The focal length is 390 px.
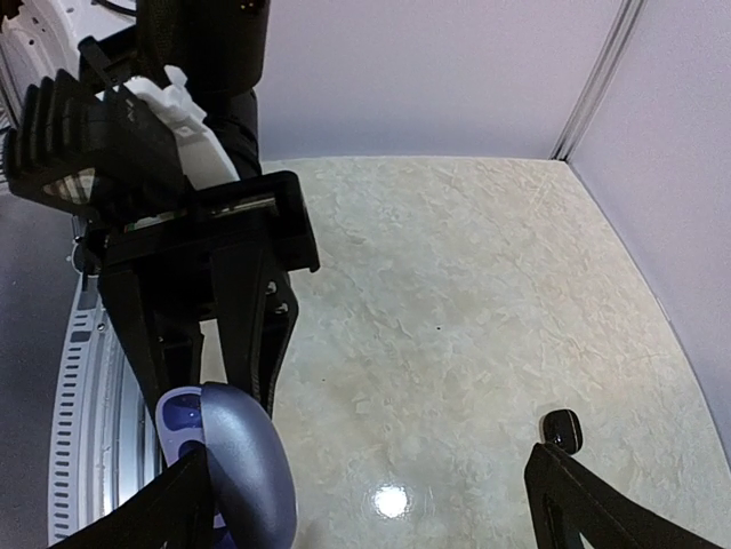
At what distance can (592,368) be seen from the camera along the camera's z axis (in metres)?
0.431

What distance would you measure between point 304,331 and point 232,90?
11.50 inches

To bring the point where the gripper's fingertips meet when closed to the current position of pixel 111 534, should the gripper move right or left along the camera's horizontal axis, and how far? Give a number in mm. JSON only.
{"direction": "left", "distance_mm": 49}

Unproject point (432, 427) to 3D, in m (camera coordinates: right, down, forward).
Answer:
(0.066, 0.156, 0.371)

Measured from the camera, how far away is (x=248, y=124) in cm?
19.8

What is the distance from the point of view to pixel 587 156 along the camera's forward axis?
67.2 centimetres

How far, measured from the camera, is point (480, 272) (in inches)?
19.63

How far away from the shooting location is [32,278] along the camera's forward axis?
0.397m

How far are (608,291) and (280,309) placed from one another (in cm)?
53.1

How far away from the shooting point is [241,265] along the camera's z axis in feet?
0.429

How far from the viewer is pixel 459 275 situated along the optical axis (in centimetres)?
49.3

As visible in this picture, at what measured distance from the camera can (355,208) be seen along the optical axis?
0.539 meters

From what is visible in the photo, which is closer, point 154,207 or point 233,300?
point 154,207

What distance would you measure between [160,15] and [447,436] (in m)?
0.404

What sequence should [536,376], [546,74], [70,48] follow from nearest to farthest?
[70,48], [536,376], [546,74]

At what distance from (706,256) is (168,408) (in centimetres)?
66.0

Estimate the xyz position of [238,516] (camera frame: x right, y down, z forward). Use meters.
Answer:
(-0.035, 0.065, 0.087)

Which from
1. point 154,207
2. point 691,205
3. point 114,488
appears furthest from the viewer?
point 691,205

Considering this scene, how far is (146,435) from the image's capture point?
1.055ft

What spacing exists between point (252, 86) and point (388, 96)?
0.469m

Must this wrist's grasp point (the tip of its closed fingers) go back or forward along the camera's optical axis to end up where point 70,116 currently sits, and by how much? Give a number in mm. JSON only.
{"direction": "back", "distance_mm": 32}

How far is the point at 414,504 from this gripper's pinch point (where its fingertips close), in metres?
0.284

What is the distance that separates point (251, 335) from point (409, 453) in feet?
0.932

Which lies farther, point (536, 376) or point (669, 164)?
point (669, 164)

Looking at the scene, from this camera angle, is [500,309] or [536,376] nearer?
[536,376]

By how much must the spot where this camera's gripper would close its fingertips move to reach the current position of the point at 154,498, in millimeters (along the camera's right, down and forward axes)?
(-46, -5, -28)

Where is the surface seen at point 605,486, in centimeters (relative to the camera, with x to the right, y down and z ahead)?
(5.1, 4.6, 6.5)
